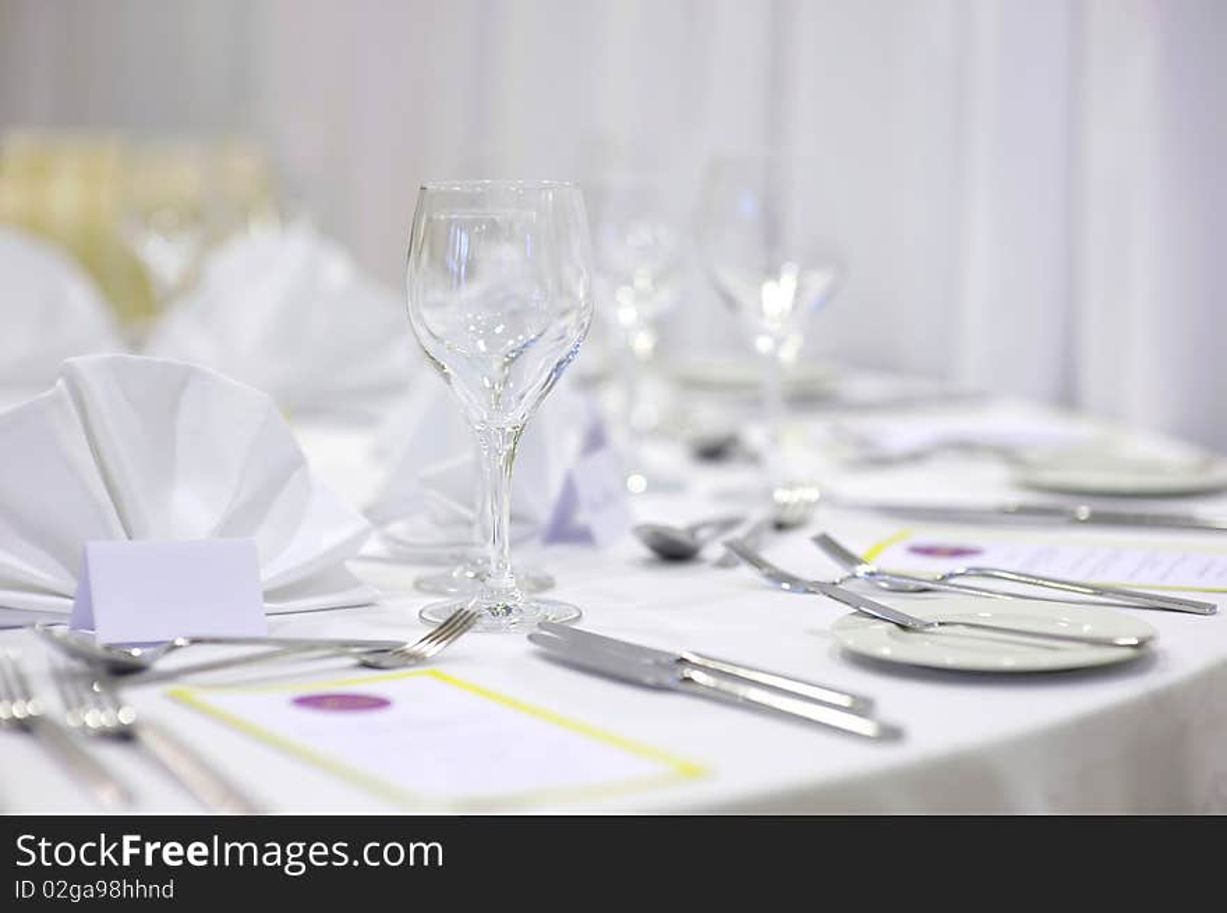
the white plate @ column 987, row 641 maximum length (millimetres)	130
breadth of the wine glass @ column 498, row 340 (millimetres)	73
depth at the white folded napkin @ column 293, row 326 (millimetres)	1875
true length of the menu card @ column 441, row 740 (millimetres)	197
